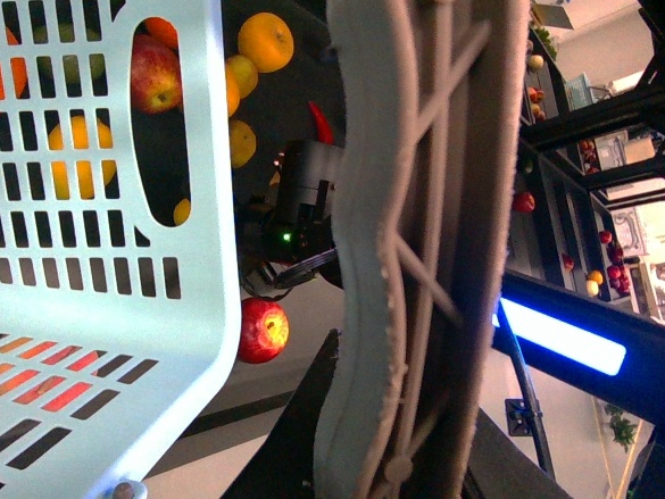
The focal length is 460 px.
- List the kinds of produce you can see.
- There are red apples, orange and yellow citrus-like fruits, and what looks like a red chili pepper.
- Which object has the greater depth, point (244, 129) or the pale blue basket located at (89, 257)?
- point (244, 129)
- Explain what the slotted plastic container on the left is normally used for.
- It is a basket, normally used for holding and carrying things.
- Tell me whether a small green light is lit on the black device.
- Yes, a small green light is glowing on the black device.
- What's the range from the camera to point (421, 310)? Roughly is fine. Say it as you would aloud.
- sixty-five millimetres
- Estimate the distance between the camera and point (571, 366). Roughly is fine. Say it as you would aloud.
- two hundred seventy-one millimetres
